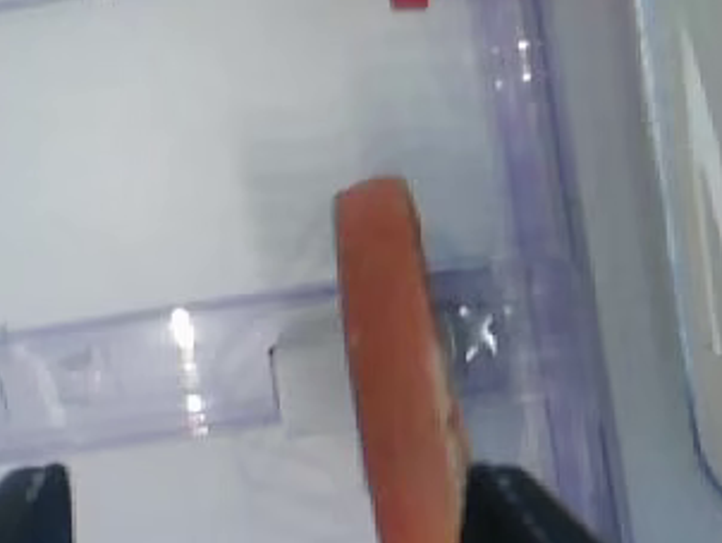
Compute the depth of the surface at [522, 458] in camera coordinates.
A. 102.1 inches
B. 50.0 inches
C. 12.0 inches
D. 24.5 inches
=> C. 12.0 inches
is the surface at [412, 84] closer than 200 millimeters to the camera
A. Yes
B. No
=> B. No
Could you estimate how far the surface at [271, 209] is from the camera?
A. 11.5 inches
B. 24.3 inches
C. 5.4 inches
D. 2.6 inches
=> A. 11.5 inches
